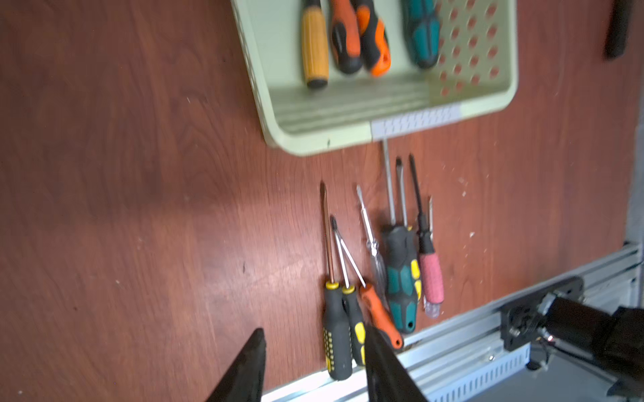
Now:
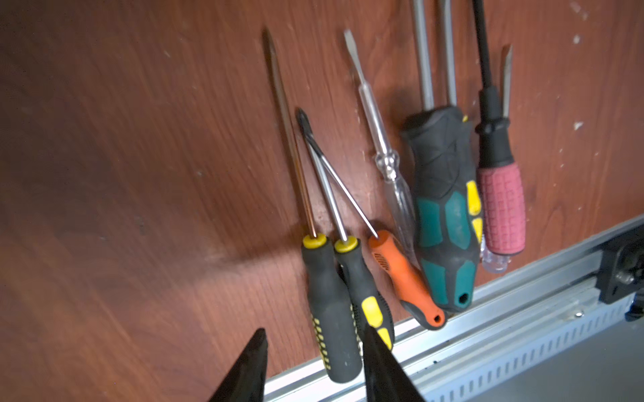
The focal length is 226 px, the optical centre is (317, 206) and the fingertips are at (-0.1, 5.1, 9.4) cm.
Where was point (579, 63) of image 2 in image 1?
[467, 204]
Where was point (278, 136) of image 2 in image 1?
[320, 227]
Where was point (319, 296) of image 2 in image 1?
[332, 318]
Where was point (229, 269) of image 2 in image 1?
[281, 298]
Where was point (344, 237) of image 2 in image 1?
[347, 285]
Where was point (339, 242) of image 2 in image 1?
[344, 287]
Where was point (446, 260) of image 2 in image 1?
[401, 301]
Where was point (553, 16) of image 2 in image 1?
[451, 183]
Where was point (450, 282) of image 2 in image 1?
[403, 314]
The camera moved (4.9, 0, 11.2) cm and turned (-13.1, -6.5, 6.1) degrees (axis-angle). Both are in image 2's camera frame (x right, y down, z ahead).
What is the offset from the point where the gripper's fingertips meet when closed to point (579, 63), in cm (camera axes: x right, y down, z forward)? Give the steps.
In image 1: (467, 204)
Lens distortion: small
Without the rotation = (467, 204) rotated by (13.1, 6.5, -6.1) degrees = (510, 129)
Shift in x = 510 - 579 = -69 px
Pixels from centre = 510 - 317 = 193 px
Depth = (focal length · move right - pixels from centre · move ahead) / shift = (226 · 4.9 - 193 · 11.2) / (-69) = (1107.4 - 2161.6) / (-69) = -1054.2 / (-69) = 15.3 cm
Right of the camera ≈ 17.7 cm
Down from the camera ≈ -9.1 cm
Offset = (right, down, depth) - fingertips = (17.7, -9.1, 15.3) - (-0.1, 5.1, 9.4) = (17.8, -14.2, 5.9) cm
Between the fingers? no
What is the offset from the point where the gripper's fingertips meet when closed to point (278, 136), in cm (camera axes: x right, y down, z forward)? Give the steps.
In image 1: (320, 227)
Lens distortion: small
Without the rotation = (320, 227) rotated by (13.1, 6.5, -6.1) degrees = (345, 173)
Shift in x = 345 - 278 = 67 px
Pixels from centre = 345 - 317 = 28 px
Depth = (focal length · move right - pixels from centre · move ahead) / shift = (226 · 4.9 - 28 · 11.2) / 67 = (1107.4 - 313.6) / 67 = 793.8 / 67 = 11.8 cm
Right of the camera ≈ -2.0 cm
Down from the camera ≈ -3.4 cm
Offset = (right, down, depth) - fingertips = (-2.0, -3.4, 11.8) - (-0.1, 5.1, 9.4) = (-1.9, -8.5, 2.4) cm
Between the fingers? no
